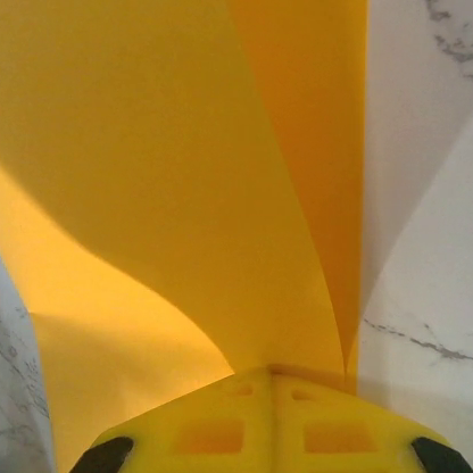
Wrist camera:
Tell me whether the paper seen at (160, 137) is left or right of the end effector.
I'd say left.
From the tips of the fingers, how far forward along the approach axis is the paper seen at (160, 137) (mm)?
I'd say 9 millimeters.
